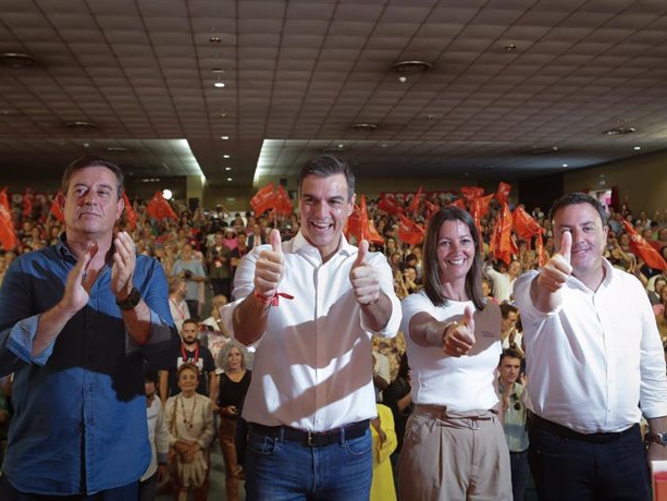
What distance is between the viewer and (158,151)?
1930 centimetres

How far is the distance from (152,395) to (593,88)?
32.6ft

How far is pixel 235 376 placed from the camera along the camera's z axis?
503 cm

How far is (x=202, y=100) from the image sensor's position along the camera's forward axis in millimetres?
11922

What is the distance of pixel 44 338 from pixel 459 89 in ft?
35.1

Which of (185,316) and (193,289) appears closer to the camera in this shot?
(185,316)

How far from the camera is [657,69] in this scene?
10.3m

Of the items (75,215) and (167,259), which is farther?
(167,259)

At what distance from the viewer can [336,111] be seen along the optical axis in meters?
13.0

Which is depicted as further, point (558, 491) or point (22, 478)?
point (558, 491)

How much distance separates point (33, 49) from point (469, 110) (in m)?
8.18

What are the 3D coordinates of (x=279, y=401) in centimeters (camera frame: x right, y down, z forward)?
(-15, 42, 181)

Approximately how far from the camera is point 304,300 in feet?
6.08

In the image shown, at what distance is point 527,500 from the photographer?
15.3 feet

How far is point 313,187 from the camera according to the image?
1823 millimetres

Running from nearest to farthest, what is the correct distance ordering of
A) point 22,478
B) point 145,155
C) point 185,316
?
point 22,478 < point 185,316 < point 145,155

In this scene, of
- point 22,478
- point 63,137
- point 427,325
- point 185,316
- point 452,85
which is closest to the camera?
point 22,478

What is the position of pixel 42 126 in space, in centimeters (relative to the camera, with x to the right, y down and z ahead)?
(-647, -275, 1435)

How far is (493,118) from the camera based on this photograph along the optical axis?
14.1 m

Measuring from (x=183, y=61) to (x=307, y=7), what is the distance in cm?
284

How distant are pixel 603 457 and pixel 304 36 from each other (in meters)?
7.08

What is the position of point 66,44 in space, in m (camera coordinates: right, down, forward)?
(-3.50, -2.71, 8.46)

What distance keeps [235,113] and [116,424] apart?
467 inches
